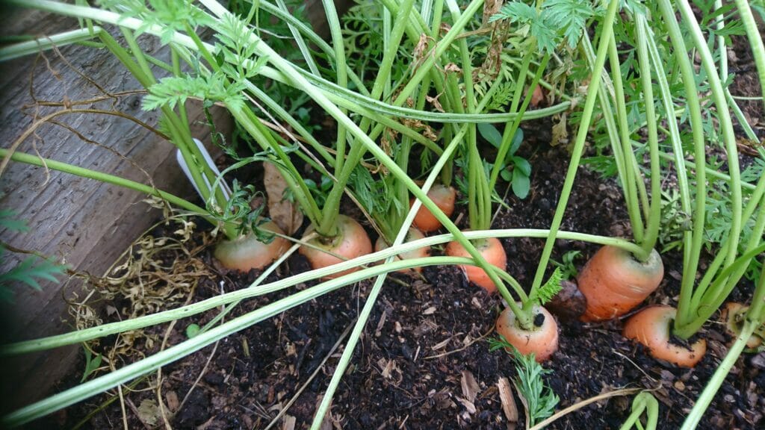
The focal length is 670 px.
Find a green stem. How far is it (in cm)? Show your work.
Location: (285, 284)
Edge pixels: (0, 348), (638, 247)
Size in the image = sqrt((638 - 0)^2 + (348 - 247)^2) = 646 px
Actual size ≈ 24.1 cm
Distance = focal length * actual size / size in the image = 670 * 24.1 / 646 = 25.0 cm
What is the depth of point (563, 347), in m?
0.362
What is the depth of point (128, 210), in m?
0.352
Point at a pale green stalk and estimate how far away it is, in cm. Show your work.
Location: (651, 135)
Edge pixels: (640, 13), (649, 252)
Size in the image = sqrt((649 - 640)^2 + (252 - 13)^2) = 239 px
Actual size ≈ 11.5 cm
Distance = focal length * actual size / size in the image = 670 * 11.5 / 239 = 32.2 cm
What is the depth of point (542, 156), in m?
0.441
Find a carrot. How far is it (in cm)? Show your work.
Location: (617, 282)
Edge pixels: (586, 298), (661, 259)
Size in the image = sqrt((661 - 586)^2 + (298 - 259)^2) = 85 px
Actual size ≈ 4.5 cm
Distance = focal length * actual size / size in the image = 670 * 4.5 / 85 = 35.5 cm
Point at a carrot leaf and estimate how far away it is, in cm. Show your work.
Location: (530, 382)
Edge pixels: (501, 335), (548, 416)
Size in the image = sqrt((548 - 501)^2 + (416 - 335)^2) = 94 px
Actual size ≈ 4.6 cm
Distance = focal length * actual size / size in the image = 670 * 4.6 / 94 = 32.8 cm
